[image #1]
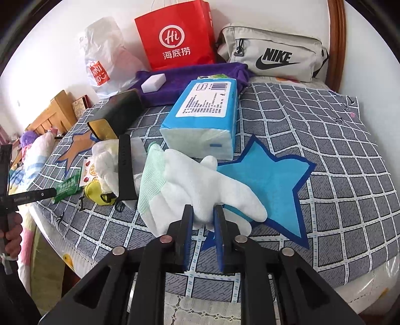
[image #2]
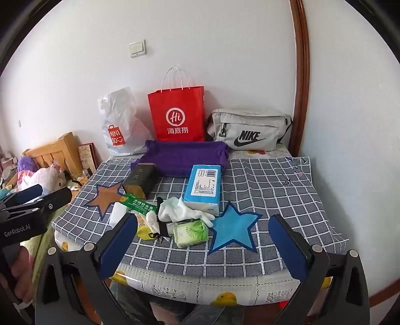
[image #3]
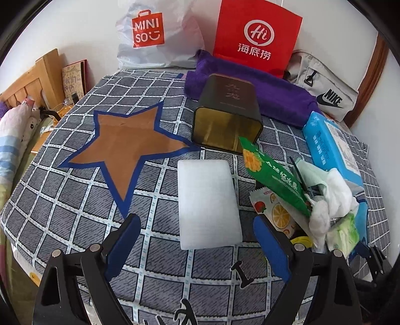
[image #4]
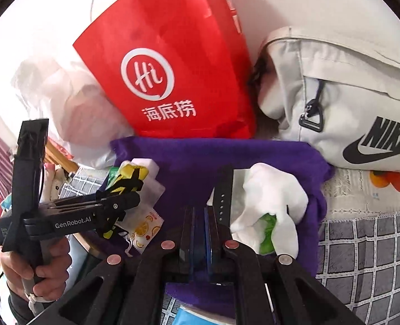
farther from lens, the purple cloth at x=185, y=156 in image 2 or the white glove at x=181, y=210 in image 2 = The purple cloth.
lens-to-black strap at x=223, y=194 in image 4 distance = 6.9 inches.
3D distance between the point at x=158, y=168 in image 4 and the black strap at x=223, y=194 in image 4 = 6.1 inches.
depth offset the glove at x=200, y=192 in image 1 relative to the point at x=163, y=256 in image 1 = 2.6 inches.
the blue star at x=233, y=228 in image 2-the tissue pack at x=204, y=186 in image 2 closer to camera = The blue star.
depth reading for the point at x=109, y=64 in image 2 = 22.5 inches.
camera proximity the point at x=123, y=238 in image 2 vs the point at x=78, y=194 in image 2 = The point at x=123, y=238 in image 2.
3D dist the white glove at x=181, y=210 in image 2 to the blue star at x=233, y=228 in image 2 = 5.5 inches.
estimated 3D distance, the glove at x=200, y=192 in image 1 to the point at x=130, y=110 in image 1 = 10.7 inches.
